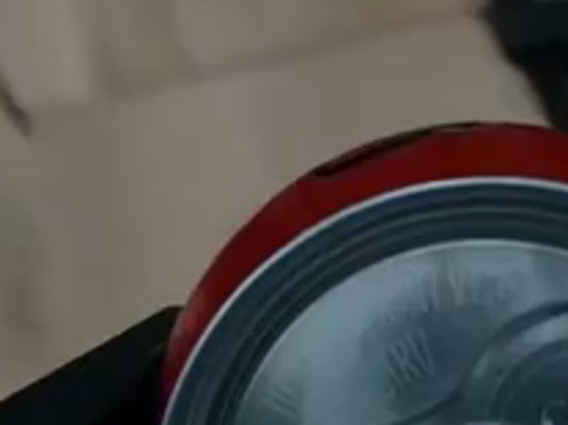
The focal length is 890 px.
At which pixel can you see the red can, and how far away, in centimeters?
(500,420), 6.8 centimeters

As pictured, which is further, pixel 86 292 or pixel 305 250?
pixel 86 292

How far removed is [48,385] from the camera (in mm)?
85

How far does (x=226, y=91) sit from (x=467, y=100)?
10.1cm

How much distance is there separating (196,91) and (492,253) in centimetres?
31.5

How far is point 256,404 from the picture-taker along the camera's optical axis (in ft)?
0.237

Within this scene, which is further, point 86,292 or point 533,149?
point 86,292

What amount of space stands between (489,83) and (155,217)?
0.495 feet

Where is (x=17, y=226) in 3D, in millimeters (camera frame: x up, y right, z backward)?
(-6, -115, -407)

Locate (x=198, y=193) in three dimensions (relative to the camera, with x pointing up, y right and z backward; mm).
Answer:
(8, -32, -356)

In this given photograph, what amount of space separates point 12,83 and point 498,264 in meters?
0.404

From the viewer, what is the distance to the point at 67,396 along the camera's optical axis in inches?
3.22

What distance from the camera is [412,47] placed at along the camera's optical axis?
0.378 meters

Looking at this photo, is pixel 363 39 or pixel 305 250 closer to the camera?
pixel 305 250

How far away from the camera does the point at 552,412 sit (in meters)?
0.068

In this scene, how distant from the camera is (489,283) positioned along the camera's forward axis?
7.0cm

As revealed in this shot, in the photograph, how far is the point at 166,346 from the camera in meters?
0.091

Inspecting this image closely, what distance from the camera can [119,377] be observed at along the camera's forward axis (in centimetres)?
8.7
